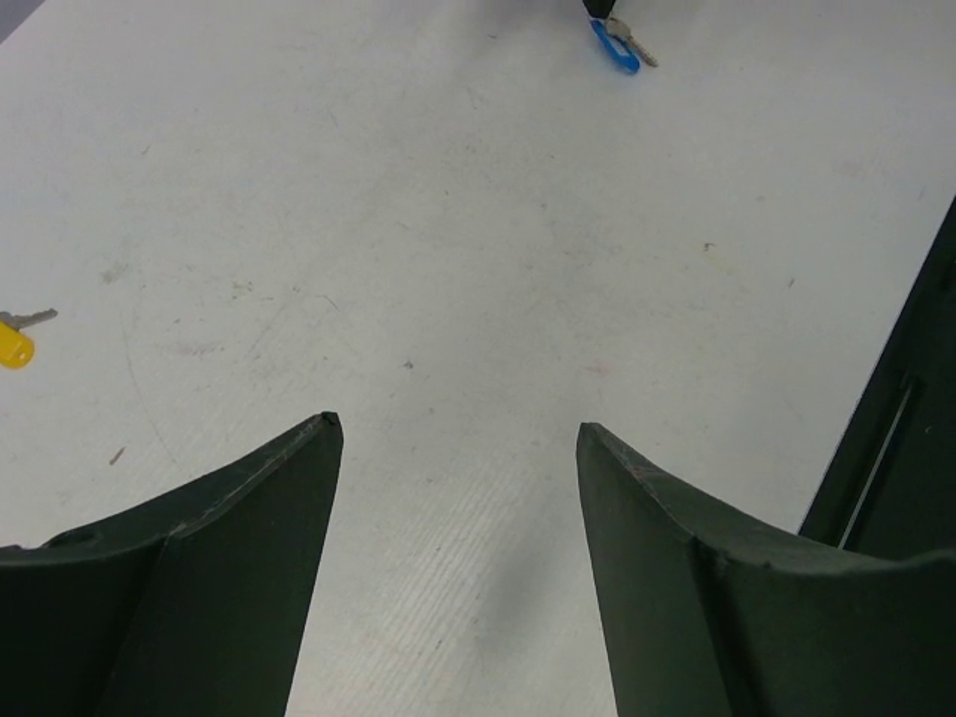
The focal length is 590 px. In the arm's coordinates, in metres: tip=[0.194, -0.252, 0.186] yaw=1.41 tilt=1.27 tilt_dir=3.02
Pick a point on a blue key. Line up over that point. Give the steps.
Blue key: pixel (610, 42)
Spot straight below the gripper: (508, 520)
Error right in the image ≈ 0.075 m
Error up in the image ≈ 0.317 m
Image right, in the arm's axes = (cos(yaw), sin(yaw)) = (cos(1.41), sin(1.41)) = (0.160, 0.987)
Image up, in the arm's axes = (-sin(yaw), cos(yaw)) = (-0.987, 0.160)
Move = error right * image right + error up * image up = 0.075 * (0.160, 0.987) + 0.317 * (-0.987, 0.160) = (-0.301, 0.125) m
Target = tip + move = (0.194, -0.252) + (-0.301, 0.125) = (-0.107, -0.127) m
Length of the move = sqrt((-0.301)^2 + 0.125^2) = 0.326 m
Already lined up (within 0.02 m)? 0.326 >= 0.02, so no
